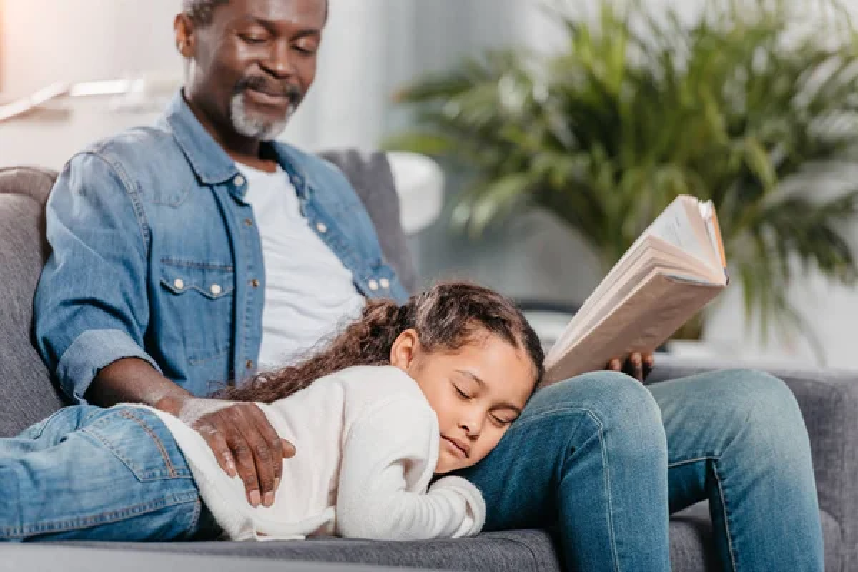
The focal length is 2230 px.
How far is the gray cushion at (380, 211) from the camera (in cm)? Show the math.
Endpoints: (326, 151), (414, 291)
Actual span ≈ 19.8 cm
Span in the image = √((414 − 326)² + (291 − 151)²) = 165 px
Depth = focal length × actual span ÷ span in the image = 2230 × 19.8 ÷ 165 = 267.6 cm
